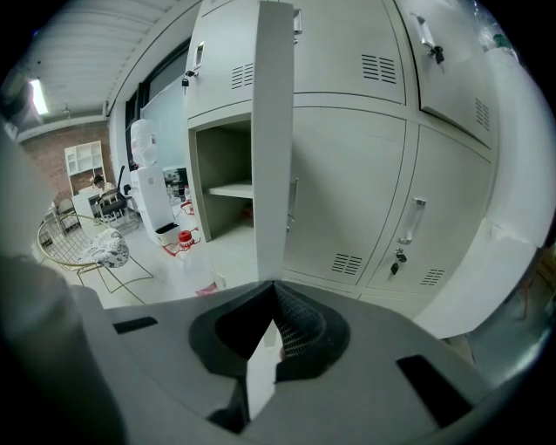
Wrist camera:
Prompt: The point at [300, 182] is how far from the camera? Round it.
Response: 28 centimetres

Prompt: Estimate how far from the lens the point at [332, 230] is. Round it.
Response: 30 centimetres

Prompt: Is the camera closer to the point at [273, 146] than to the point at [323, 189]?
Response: yes

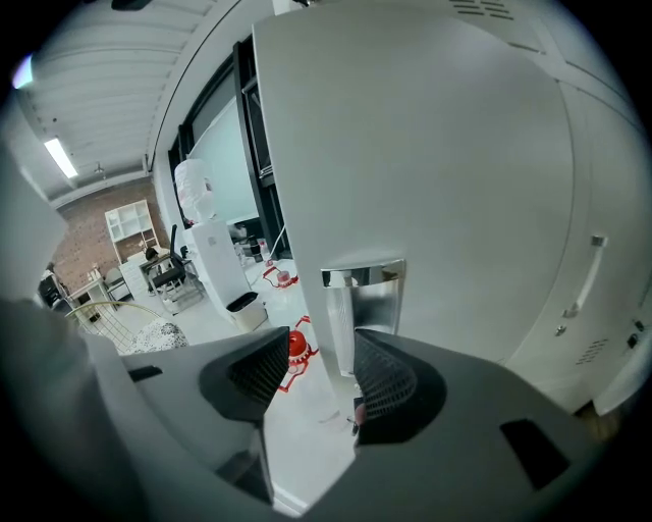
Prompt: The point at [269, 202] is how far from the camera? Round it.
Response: 123 centimetres

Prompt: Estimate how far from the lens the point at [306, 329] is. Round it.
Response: 44 centimetres

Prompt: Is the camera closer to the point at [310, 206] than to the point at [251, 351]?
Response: no

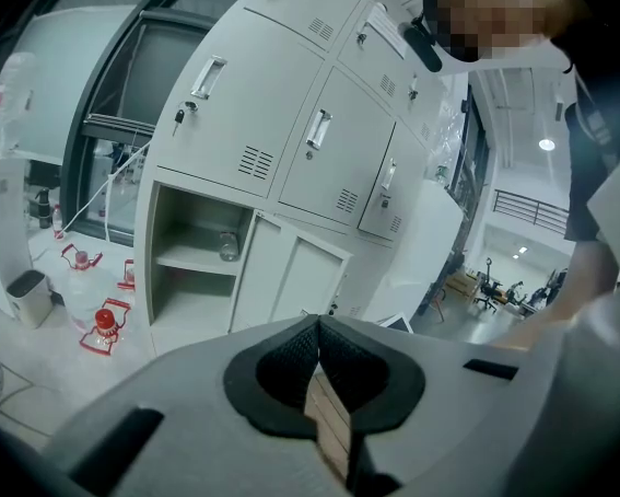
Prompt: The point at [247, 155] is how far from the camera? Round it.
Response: 33 centimetres

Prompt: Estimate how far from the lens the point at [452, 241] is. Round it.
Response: 86 centimetres

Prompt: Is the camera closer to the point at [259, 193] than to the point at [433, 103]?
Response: yes

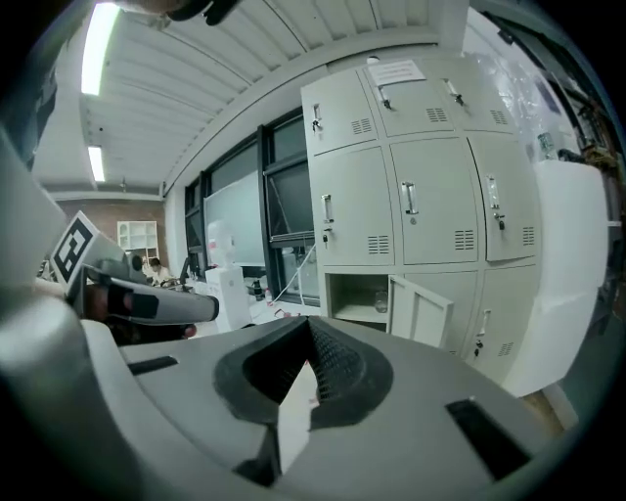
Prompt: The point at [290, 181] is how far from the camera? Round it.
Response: 157 centimetres

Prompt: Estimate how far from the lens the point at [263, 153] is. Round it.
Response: 161 centimetres

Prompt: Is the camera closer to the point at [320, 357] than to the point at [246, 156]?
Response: yes

